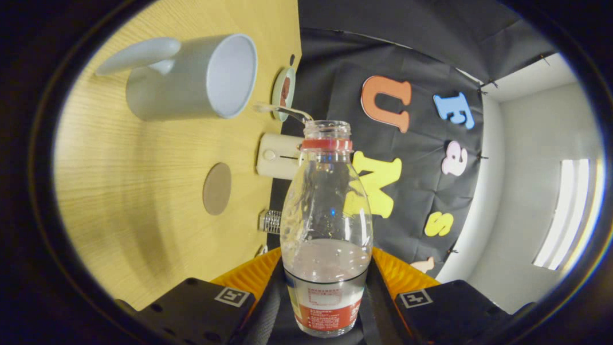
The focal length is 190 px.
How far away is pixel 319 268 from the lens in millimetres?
92

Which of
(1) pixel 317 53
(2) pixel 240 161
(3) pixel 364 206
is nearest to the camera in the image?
(3) pixel 364 206

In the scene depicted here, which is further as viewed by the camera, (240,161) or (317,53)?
(317,53)

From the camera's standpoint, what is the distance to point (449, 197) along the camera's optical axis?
962mm

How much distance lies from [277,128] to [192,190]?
1.678ft

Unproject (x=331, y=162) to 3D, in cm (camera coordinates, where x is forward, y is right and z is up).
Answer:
(10.2, 1.4, 0.6)

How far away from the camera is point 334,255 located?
3.64 inches

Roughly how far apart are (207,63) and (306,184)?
9.2 cm

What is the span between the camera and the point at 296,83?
0.784 metres

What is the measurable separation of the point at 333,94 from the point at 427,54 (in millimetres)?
740

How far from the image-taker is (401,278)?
79mm

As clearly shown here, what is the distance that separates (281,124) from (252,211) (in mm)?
431

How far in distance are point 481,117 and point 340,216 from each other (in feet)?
5.321

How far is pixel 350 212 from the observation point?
97 millimetres

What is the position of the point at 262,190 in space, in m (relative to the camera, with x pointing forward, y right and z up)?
(0.613, -0.149, -0.068)

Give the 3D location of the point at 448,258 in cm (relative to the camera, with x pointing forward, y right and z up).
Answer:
(107.1, 116.8, -83.6)

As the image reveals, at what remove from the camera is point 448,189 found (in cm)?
95.3

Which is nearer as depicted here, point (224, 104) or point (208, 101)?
point (208, 101)

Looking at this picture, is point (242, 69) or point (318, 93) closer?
point (242, 69)

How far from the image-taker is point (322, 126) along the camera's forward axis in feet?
0.331

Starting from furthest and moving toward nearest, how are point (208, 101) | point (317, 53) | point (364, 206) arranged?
point (317, 53)
point (364, 206)
point (208, 101)

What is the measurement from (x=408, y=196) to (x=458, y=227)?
0.661 m

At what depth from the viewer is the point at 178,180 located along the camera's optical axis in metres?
0.186
